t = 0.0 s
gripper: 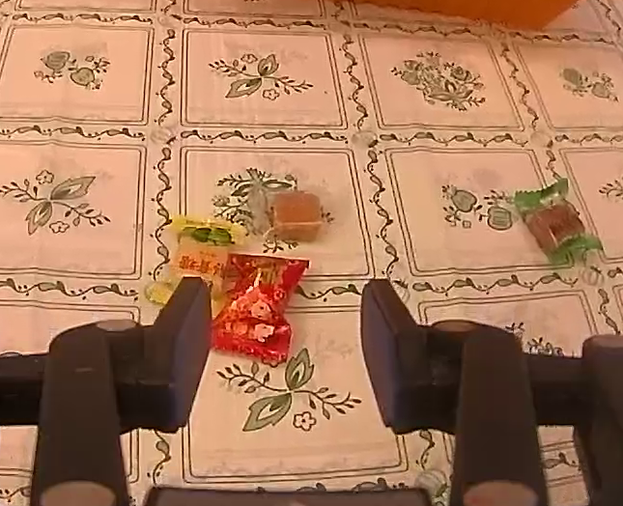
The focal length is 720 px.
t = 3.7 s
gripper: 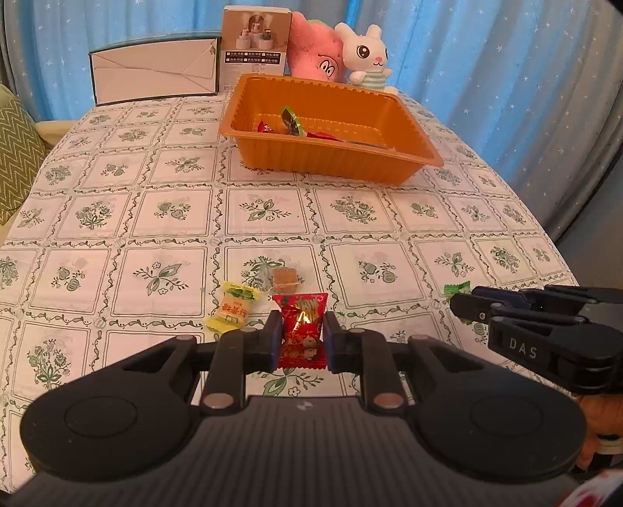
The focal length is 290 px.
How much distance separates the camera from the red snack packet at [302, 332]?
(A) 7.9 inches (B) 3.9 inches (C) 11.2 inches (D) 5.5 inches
D
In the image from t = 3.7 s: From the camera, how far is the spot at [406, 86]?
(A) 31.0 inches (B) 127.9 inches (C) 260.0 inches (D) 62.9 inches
A
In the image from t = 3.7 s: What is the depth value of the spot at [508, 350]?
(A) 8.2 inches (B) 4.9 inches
B
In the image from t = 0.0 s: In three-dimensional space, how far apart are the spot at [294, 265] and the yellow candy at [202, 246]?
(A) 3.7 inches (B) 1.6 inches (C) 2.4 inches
B
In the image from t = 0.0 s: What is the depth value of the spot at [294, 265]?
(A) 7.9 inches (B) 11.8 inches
B
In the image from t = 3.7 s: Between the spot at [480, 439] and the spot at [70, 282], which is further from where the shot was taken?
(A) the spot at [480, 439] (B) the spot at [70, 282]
B
